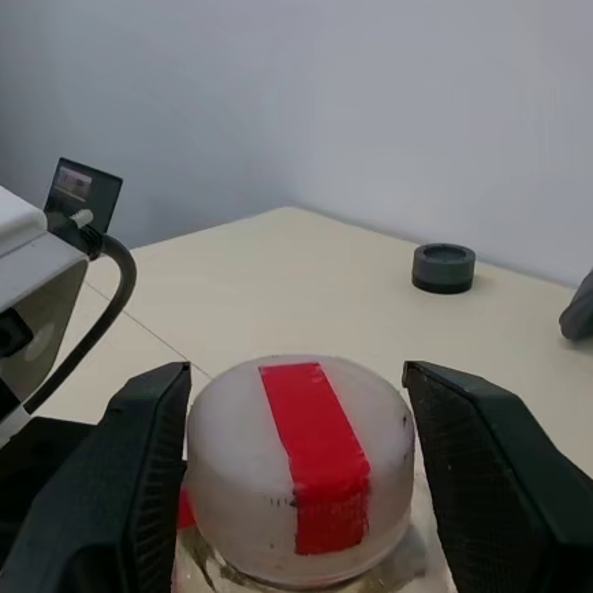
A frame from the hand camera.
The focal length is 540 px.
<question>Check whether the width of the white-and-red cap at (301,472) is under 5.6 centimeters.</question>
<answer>Yes.</answer>
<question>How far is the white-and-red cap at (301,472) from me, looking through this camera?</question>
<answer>Its depth is about 7.8 centimeters.</answer>
